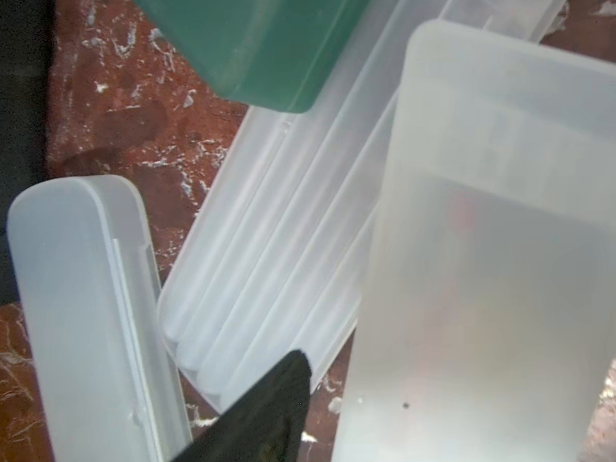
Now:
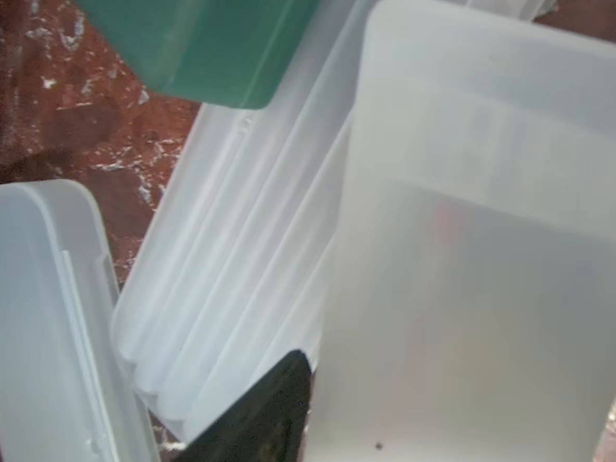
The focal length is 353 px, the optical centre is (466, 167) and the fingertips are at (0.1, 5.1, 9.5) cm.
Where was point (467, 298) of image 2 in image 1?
[486, 276]
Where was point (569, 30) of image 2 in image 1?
[574, 47]
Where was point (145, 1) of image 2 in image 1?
[215, 20]
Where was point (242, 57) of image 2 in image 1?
[295, 68]
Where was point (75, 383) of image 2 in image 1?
[120, 359]
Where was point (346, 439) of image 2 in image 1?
[379, 399]
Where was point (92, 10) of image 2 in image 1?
[166, 26]
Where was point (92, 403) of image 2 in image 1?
[135, 378]
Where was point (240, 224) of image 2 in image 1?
[280, 214]
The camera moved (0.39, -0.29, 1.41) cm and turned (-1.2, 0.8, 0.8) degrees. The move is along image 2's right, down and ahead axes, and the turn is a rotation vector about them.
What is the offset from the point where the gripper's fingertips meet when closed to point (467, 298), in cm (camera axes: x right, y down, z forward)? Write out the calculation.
Same point in image 1: (486, 276)
Lens distortion: small
With the camera's turn undone = (486, 276) rotated by (1.2, -0.8, -0.8) degrees = (482, 268)
Shift in y = 268 − 298 = -30 px
Pixels from centre = 268 − 167 = 101 px
Depth = (focal length × move down − pixels from centre × move ahead) / shift = (353 × (-0.29) − 101 × 1.41) / (-30) = (-102.37 − 142.41) / (-30) = -244.78 / (-30) = 8.2 cm
Right of the camera ≈ 0.0 cm
Down from the camera ≈ 2.8 cm
Offset = (right, down, depth) − fingertips = (0.0, 2.8, 8.2) − (0.1, 5.1, 9.5) = (-0.1, -2.3, -1.3) cm
If I closed now, would that point be between the fingertips? no
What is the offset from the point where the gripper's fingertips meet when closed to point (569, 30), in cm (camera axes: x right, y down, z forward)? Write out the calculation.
Same point in image 1: (574, 47)
Lens distortion: small
With the camera's turn undone = (574, 47) rotated by (1.2, -0.8, -0.8) degrees = (568, 38)
Shift in y = 38 − 30 = 8 px, too small to triangulate
Depth ≈ 10.4 cm
Right of the camera ≈ 3.1 cm
Down from the camera ≈ -3.8 cm
Offset = (right, down, depth) − fingertips = (3.1, -3.8, 10.4) − (0.1, 5.1, 9.5) = (3.0, -8.9, 0.9) cm
If I closed now, would that point be between the fingertips? no
